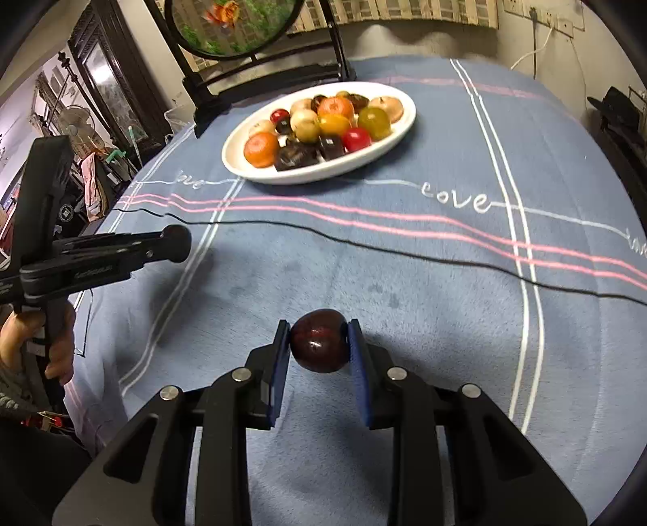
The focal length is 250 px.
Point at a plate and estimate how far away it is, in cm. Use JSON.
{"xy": [234, 161], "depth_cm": 28.2}
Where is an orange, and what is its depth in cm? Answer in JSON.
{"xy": [261, 147], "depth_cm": 26.2}
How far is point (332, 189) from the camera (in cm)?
23.9
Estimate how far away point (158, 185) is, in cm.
37.5
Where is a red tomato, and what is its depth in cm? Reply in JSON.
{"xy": [356, 139], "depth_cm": 23.2}
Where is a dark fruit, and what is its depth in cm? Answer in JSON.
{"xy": [318, 336], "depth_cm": 10.8}
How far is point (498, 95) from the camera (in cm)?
24.7
